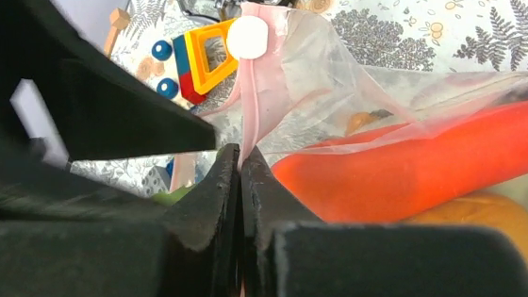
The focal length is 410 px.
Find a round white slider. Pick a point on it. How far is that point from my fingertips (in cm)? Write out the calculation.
Where the fingertips would meet: pixel (241, 153), depth ≈ 14.9 cm
Round white slider: pixel (246, 40), depth ≈ 14.8 cm
Ahead = object depth - fingertip depth = 14.8 - 14.9 = -0.1 cm
Right of the fingertips ≈ 0.2 cm
Down from the fingertips ≈ -4.1 cm
Total distance = √(ahead² + right² + down²) = √((-0.1)² + 0.2² + (-4.1)²) = 4.1 cm
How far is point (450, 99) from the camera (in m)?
0.36
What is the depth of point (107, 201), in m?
0.13
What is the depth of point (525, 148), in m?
0.24
